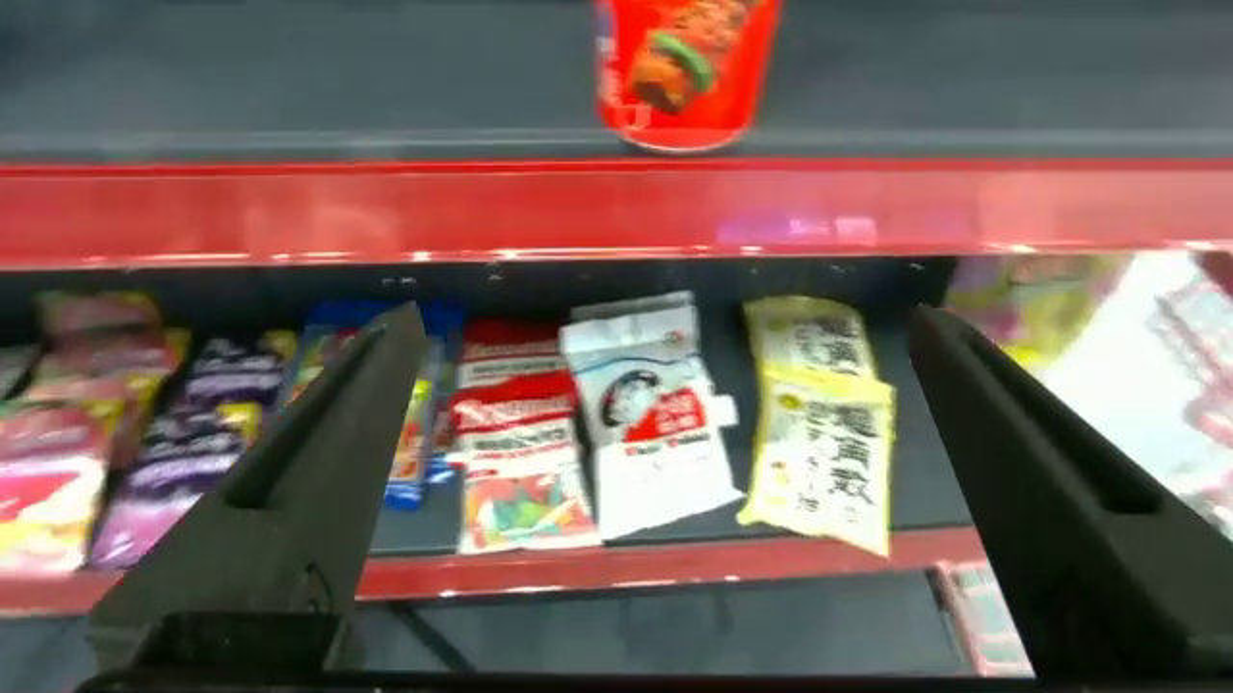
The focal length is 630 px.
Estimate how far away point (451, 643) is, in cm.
88.8
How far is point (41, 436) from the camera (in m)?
0.59
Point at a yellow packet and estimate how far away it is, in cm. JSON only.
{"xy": [819, 414], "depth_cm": 64.7}
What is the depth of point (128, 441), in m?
0.61
